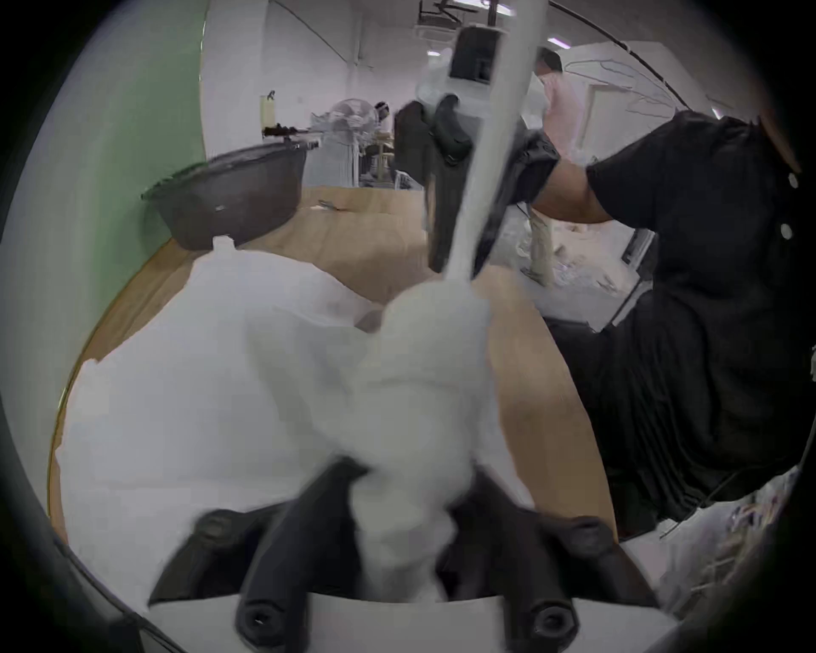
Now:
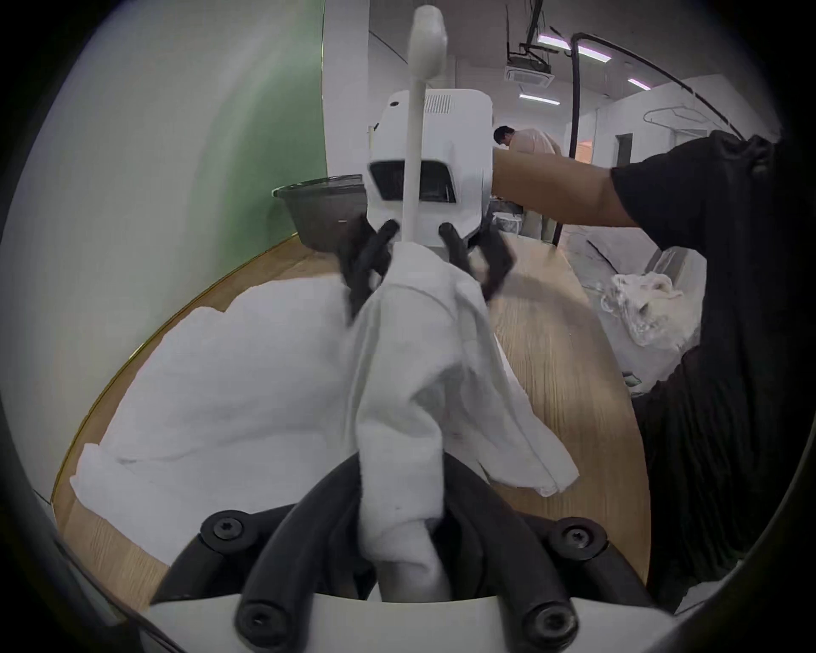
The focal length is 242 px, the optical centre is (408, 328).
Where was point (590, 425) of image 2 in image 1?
[529, 418]
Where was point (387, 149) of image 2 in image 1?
moved
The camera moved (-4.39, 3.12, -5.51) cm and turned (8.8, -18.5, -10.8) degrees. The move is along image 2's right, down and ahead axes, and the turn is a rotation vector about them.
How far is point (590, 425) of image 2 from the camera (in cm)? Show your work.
Same point in image 1: (529, 418)
Lens distortion: too large to triangulate
Estimated depth ≈ 18.8 cm
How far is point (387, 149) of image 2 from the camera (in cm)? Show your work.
Same point in image 1: it moved, so can't triangulate
Estimated depth ≈ 9.9 cm
